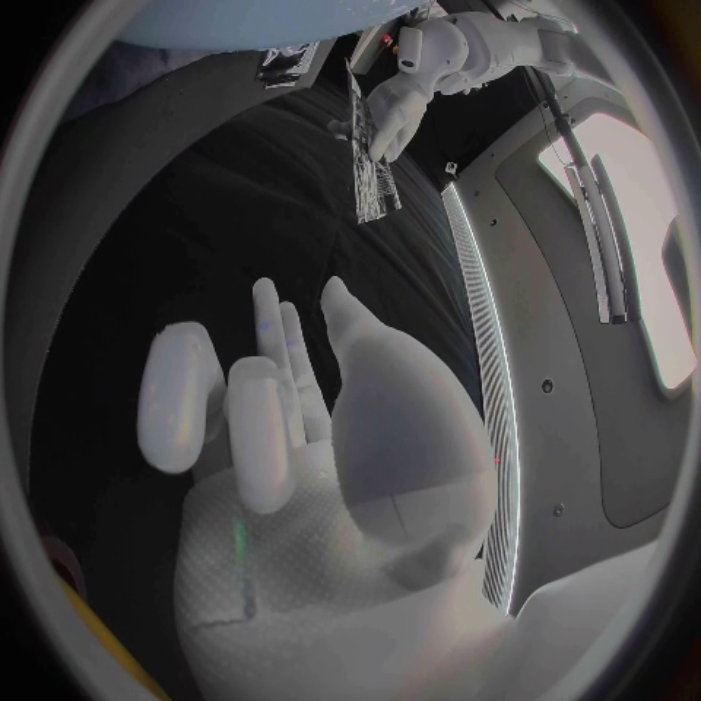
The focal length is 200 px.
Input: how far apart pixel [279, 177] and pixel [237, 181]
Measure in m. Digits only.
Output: 0.187
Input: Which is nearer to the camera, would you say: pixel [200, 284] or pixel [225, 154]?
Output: pixel [200, 284]
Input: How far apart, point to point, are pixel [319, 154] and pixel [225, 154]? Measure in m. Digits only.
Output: 0.539
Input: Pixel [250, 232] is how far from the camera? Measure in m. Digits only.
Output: 0.540
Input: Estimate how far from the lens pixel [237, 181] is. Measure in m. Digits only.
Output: 0.554
